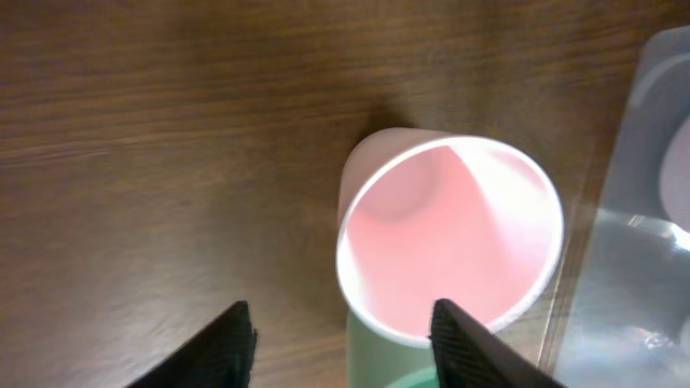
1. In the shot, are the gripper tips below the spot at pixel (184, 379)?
No.
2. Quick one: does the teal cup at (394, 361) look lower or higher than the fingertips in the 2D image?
In the 2D image, the teal cup at (394, 361) appears lower than the fingertips.
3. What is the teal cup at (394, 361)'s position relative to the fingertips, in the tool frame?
Roughly 0.8 in to the right, 1.9 in down and 1.0 in forward.
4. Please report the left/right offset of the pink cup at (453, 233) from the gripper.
2.0 in to the right to line up with the pink cup at (453, 233).
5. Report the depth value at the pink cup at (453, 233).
Looks like 6.5 in.
